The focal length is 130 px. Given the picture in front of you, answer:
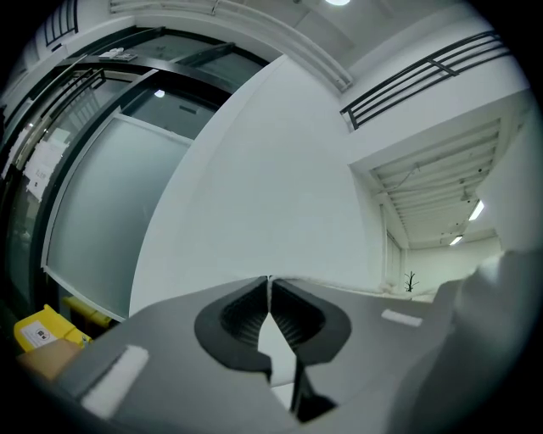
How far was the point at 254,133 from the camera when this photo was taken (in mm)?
607

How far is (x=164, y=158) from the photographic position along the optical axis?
2.079ft

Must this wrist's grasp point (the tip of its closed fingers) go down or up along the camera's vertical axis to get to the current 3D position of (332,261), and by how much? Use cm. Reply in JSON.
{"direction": "down", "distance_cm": 24.5}

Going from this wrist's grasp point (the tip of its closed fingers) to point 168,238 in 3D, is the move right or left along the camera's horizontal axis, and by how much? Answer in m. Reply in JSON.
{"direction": "left", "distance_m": 0.326}

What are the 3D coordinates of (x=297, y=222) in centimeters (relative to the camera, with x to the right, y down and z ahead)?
(14.8, 4.4, 63.2)

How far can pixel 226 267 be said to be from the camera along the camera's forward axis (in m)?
0.43

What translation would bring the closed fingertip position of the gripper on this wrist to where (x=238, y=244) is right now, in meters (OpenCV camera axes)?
(-0.117, 0.063, 0.359)

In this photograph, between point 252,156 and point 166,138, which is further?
point 166,138

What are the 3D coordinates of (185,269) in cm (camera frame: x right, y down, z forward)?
(-27.0, 18.4, 35.7)

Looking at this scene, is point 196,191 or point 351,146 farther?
point 351,146

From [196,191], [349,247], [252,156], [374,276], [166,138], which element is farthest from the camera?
[374,276]

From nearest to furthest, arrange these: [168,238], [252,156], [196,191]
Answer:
[168,238]
[196,191]
[252,156]

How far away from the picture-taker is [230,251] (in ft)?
1.47

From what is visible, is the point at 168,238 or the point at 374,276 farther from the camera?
the point at 374,276

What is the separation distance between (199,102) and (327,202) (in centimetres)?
139.2

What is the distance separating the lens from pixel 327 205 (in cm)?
79.0

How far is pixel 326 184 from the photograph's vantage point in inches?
32.89

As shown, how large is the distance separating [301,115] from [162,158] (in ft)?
3.55

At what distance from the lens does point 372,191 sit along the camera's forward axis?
4.614 feet

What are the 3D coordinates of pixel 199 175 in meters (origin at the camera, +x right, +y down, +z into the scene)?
(-0.253, -0.142, 0.434)

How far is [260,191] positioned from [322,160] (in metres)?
0.63

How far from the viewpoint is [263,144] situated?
2.037 feet

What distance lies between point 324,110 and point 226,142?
145.1 cm

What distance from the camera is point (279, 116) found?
2.441 feet

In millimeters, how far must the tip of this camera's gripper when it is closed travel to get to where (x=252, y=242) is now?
398

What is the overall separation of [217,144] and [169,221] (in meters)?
0.37

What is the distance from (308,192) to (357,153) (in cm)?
87.7
